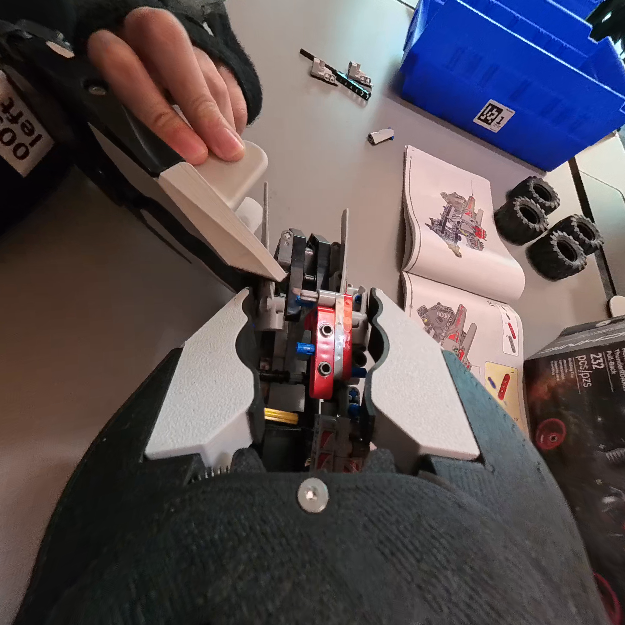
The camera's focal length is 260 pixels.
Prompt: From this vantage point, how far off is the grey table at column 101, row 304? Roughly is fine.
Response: Depth: 0.18 meters.

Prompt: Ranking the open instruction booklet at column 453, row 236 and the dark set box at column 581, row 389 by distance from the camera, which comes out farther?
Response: The open instruction booklet, by depth.

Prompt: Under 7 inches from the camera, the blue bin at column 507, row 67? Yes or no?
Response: no

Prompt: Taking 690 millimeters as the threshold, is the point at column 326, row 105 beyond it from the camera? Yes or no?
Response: no

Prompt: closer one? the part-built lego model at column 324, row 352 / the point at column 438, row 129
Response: The part-built lego model at column 324, row 352 is nearer.

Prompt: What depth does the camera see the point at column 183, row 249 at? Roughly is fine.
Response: That's 0.16 meters.

